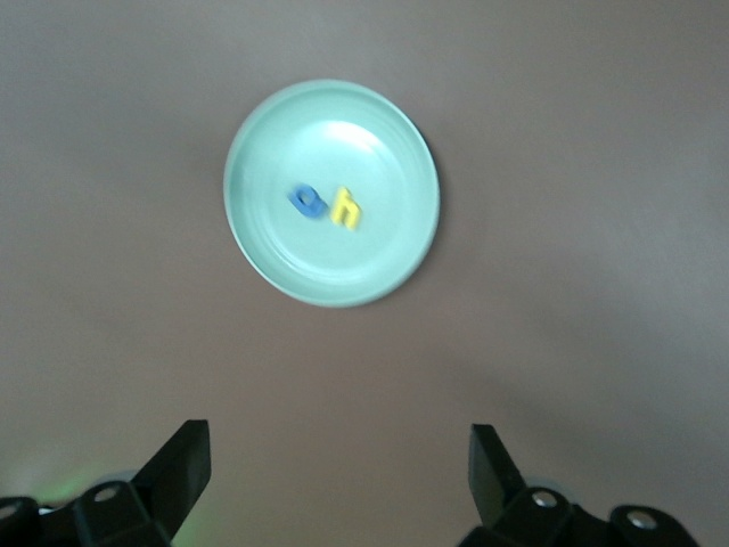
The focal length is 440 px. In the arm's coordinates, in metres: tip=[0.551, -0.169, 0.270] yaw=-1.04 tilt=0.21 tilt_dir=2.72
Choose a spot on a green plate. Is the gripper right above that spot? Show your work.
Green plate: pixel (399, 137)
Spot straight below the gripper: (407, 282)
Offset right in the picture ≈ -0.005 m
Offset up in the picture ≈ 0.135 m
Picture right, in the arm's axes = (cos(yaw), sin(yaw)) = (cos(-1.04), sin(-1.04)) = (0.506, -0.862)
Picture up, in the arm's axes = (-sin(yaw), cos(yaw)) = (0.862, 0.506)
Move = offset right × picture right + offset up × picture up = -0.005 × (0.506, -0.862) + 0.135 × (0.862, 0.506) = (0.114, 0.073) m
Target = tip + move = (0.551, -0.169) + (0.114, 0.073) = (0.665, -0.096) m
Distance to move = √(0.114² + 0.073²) = 0.135 m
Lined up (within 0.02 m)? 0.135 ≥ 0.02, so no
